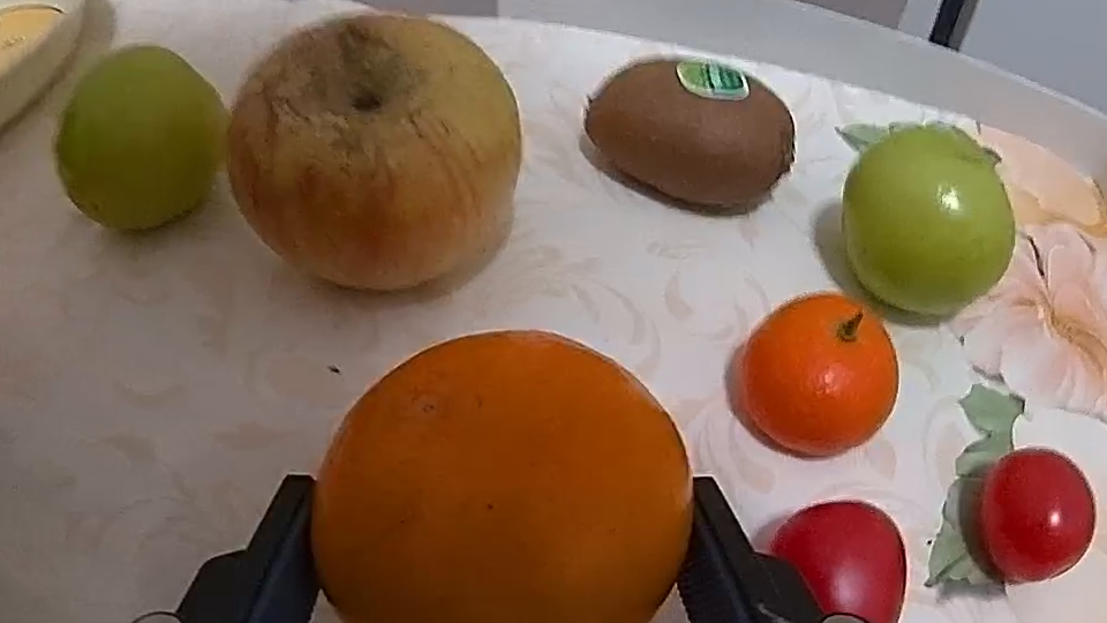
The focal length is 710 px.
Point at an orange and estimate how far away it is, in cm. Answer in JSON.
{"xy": [502, 502], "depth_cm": 8.8}
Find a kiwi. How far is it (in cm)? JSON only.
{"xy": [687, 127], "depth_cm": 18.8}
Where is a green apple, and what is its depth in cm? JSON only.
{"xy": [931, 231], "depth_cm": 15.6}
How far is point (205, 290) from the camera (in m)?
0.185
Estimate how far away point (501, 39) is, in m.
0.264
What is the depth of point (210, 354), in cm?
17.1
